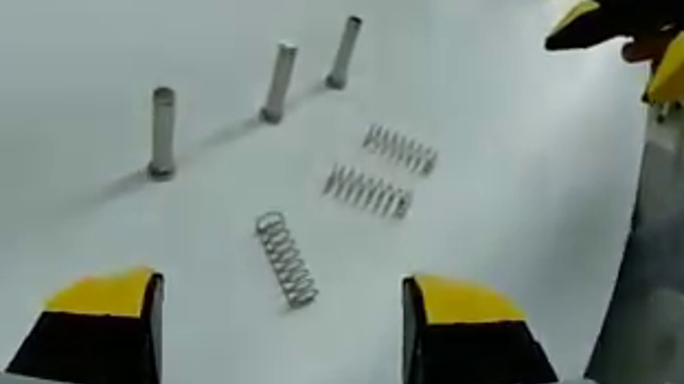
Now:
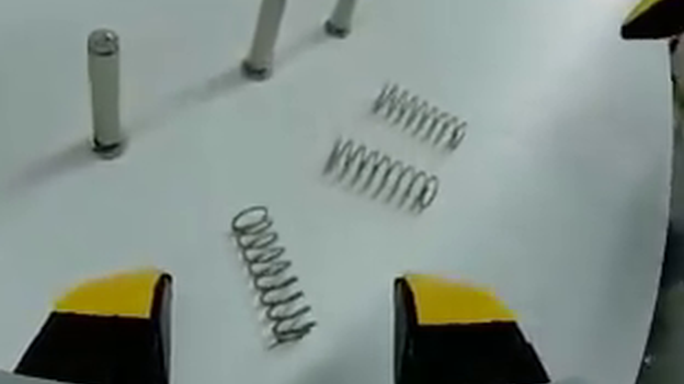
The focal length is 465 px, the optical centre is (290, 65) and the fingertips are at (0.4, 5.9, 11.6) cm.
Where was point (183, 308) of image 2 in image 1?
[196, 310]
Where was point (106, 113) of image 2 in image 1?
[163, 146]
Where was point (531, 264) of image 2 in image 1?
[501, 267]
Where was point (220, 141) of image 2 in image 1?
[244, 170]
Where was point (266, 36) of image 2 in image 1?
[279, 89]
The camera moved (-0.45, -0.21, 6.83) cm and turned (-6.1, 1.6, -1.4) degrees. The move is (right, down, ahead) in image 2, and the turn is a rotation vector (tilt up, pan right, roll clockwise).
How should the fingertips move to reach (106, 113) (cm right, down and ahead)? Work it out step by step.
In image 1: (163, 146)
Lens distortion: too large to triangulate
Depth by eye ≈ 17.1 cm
Right of the camera ≈ -7.2 cm
Down from the camera ≈ 1.9 cm
From the fingertips = (right, down, depth) - fingertips = (-7.2, 1.9, 17.1) - (0.4, 5.9, 11.6) = (-7.6, -4.0, 5.5) cm
Would the fingertips close on that exact spot? no
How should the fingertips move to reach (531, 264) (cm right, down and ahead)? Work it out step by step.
In image 1: (501, 267)
Lens distortion: too large to triangulate
Depth by eye ≈ 18.9 cm
Right of the camera ≈ 11.7 cm
Down from the camera ≈ 9.7 cm
From the fingertips = (right, down, depth) - fingertips = (11.7, 9.7, 18.9) - (0.4, 5.9, 11.6) = (11.3, 3.8, 7.3) cm
Would the fingertips close on that exact spot? no
